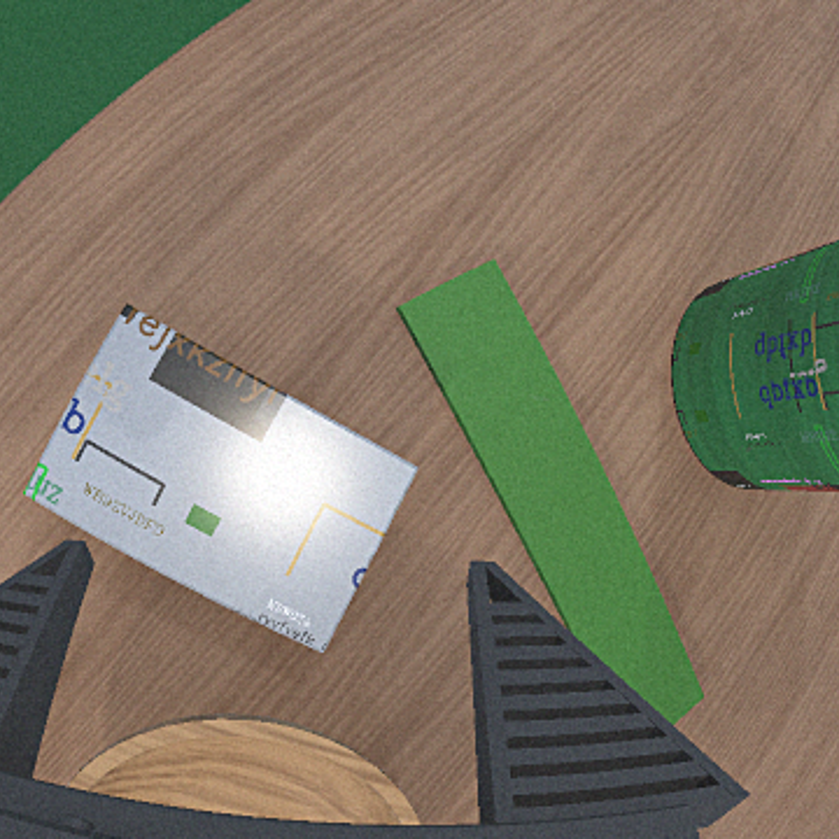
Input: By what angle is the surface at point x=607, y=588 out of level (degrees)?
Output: 0
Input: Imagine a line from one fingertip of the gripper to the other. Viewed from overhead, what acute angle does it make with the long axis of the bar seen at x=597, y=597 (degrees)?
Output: 59
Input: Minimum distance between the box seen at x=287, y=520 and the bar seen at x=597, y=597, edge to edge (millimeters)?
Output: 18
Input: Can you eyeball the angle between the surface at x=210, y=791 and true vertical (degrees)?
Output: 88
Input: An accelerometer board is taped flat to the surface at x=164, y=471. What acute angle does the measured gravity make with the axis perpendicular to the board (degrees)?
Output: 0
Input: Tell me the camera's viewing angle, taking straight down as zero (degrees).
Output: 17
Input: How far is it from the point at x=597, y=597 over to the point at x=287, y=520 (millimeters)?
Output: 87
